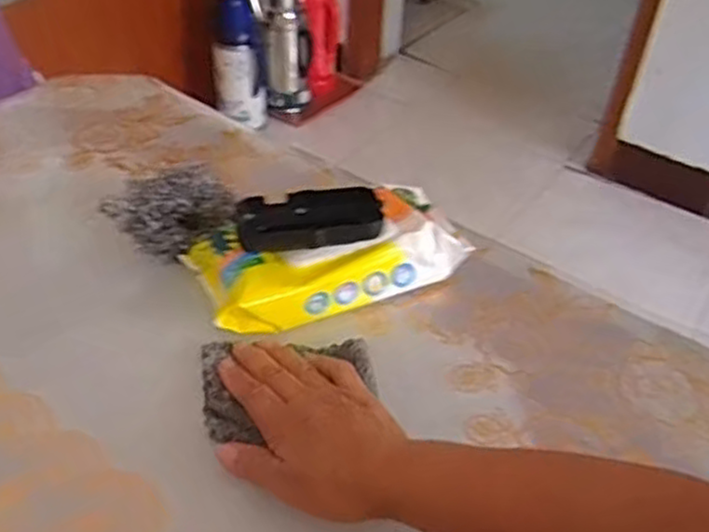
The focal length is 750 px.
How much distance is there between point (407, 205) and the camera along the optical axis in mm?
627

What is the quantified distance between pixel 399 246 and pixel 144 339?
203 mm

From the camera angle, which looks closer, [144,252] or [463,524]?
[463,524]

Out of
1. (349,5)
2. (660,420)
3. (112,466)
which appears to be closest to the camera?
(112,466)

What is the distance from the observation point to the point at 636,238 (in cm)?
197.3

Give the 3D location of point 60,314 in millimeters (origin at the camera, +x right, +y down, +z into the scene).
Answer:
(-223, 37, 565)

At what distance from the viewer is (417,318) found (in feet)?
1.920

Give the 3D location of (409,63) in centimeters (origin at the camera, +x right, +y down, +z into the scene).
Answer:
(17.3, -63.5, 237.7)

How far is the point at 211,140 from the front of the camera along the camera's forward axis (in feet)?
2.502

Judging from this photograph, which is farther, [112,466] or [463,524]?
[112,466]

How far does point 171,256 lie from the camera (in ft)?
1.965

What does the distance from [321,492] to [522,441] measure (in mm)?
155

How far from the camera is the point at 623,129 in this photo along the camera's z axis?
2122mm

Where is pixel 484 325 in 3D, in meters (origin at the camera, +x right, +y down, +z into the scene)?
(0.101, 0.047, 0.579)

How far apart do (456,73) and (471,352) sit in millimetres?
1854

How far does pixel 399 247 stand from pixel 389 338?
2.80 inches

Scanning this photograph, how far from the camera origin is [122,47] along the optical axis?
6.310 feet

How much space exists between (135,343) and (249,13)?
1.611 meters

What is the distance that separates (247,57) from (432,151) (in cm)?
58.8

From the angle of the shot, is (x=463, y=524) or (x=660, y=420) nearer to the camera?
(x=463, y=524)

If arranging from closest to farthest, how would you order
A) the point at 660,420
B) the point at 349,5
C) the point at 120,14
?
the point at 660,420, the point at 120,14, the point at 349,5

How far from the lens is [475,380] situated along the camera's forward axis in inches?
21.02

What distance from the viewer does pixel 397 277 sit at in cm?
58.2
